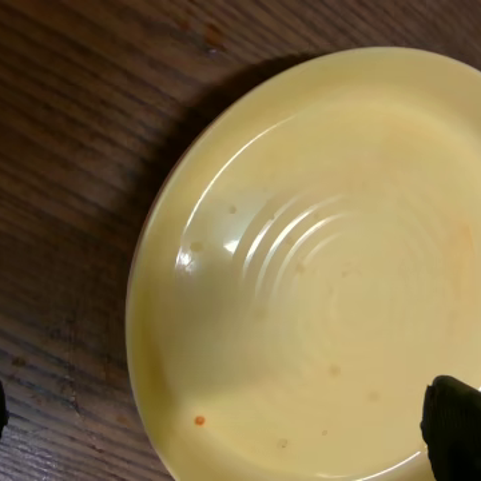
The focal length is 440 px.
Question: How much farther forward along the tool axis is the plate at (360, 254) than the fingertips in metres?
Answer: Roughly 0.083m.

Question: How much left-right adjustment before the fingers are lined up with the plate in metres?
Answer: Right by 0.059m.

